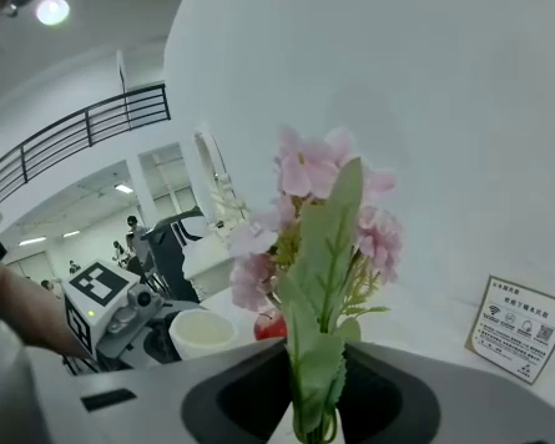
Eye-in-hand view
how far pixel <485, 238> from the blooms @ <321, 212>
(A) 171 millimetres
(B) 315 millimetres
(B) 315 millimetres
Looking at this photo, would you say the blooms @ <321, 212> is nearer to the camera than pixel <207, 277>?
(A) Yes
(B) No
(A) Yes
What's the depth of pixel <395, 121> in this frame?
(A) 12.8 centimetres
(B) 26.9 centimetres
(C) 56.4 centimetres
(B) 26.9 centimetres
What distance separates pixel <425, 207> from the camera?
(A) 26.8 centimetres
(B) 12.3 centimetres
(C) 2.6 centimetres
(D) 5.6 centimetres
(A) 26.8 centimetres
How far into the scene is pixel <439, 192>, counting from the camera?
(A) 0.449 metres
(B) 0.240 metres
(B) 0.240 metres
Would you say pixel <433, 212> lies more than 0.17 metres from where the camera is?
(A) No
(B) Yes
(B) Yes
